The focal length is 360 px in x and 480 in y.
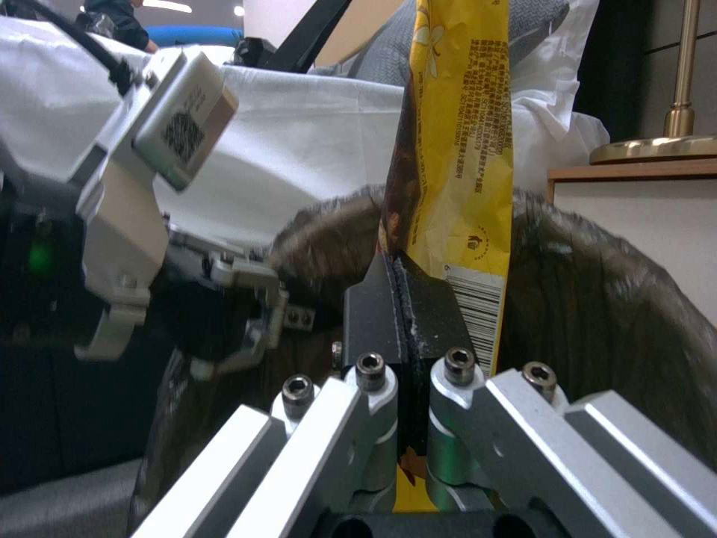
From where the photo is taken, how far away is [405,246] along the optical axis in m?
0.145

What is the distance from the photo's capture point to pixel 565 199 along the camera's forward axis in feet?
1.669

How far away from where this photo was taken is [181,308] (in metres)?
0.162

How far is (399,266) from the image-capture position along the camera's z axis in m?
0.140

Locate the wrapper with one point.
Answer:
(462,126)
